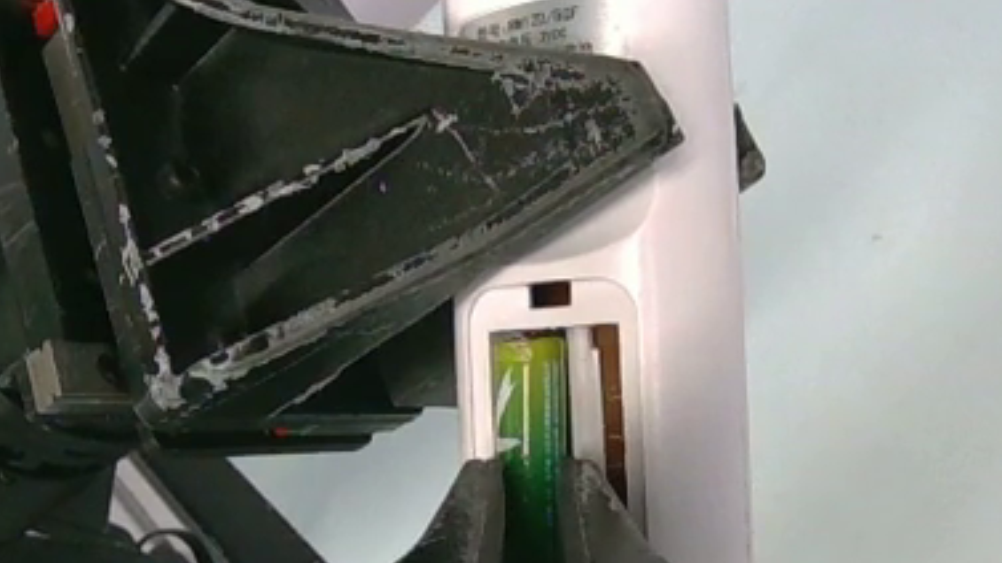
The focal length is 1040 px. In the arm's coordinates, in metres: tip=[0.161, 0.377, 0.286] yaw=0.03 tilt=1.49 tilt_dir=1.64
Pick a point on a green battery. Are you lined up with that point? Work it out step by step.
Green battery: pixel (527, 362)
Where the gripper would land if lowered vertically: (535, 488)
Offset right in the image: about 0.005 m
Offset up in the image: about 0.012 m
Image right, in the arm's axes = (cos(yaw), sin(yaw)) = (cos(0.03), sin(0.03)) = (1.000, 0.030)
Image up, in the arm's axes = (-sin(yaw), cos(yaw)) = (-0.030, 1.000)
Move = offset right * image right + offset up * image up = 0.005 * (1.000, 0.030) + 0.012 * (-0.030, 1.000) = (0.005, 0.012) m
Goal = tip + move = (0.161, 0.377) + (0.005, 0.012) = (0.166, 0.389) m
Length of the move = sqrt(0.005^2 + 0.012^2) = 0.013 m
Lined up (within 0.02 m)? 0.013 < 0.02, so yes
